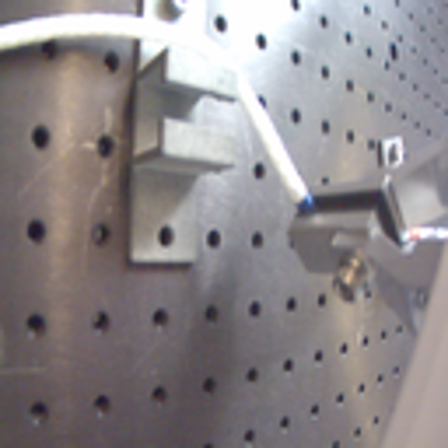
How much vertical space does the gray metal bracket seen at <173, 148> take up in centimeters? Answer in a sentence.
Its top is 2.8 centimeters up.
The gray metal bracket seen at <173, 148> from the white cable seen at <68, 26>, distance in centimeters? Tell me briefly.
approx 5.0 centimeters
